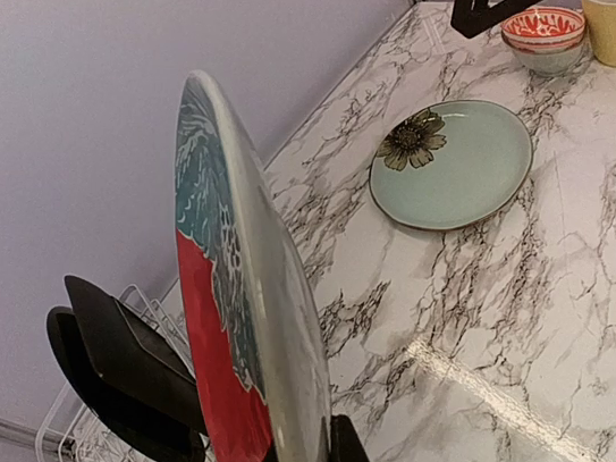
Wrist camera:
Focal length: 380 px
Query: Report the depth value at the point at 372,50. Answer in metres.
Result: 0.672m
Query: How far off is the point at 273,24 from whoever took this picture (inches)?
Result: 22.4in
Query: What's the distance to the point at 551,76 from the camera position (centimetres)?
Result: 41.4cm
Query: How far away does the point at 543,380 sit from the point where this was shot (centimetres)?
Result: 26.1cm
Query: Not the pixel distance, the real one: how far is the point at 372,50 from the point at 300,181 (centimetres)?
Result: 32.0cm
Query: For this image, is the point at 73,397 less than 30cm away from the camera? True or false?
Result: false
